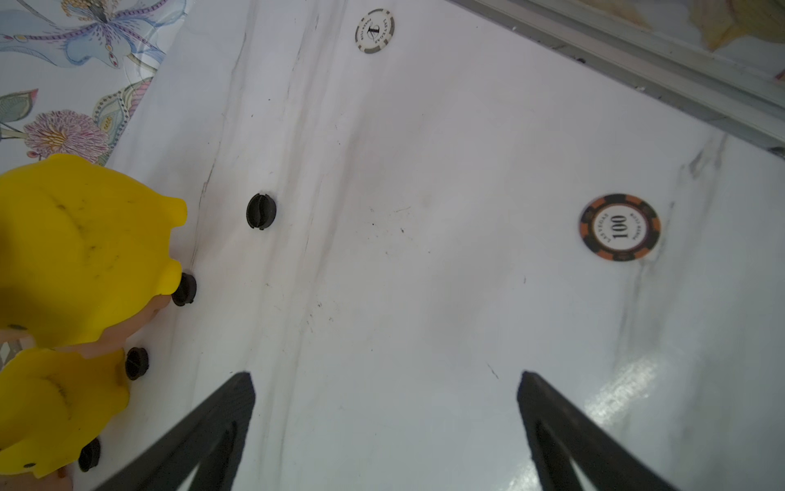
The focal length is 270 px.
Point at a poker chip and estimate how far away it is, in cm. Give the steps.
Location: (620, 226)
Endpoints: (616, 260), (623, 194)
Size in pixels = √((623 - 616)² + (260 - 194)²) = 66 px
Actual size ≈ 4.0 cm
Depth = focal length × actual size / size in pixels = 270 × 4.0 / 66 = 16.4 cm
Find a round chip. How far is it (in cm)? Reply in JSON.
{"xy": [374, 31], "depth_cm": 26.6}
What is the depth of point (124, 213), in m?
0.19
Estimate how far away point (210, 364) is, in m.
0.29
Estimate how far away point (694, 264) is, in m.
0.16
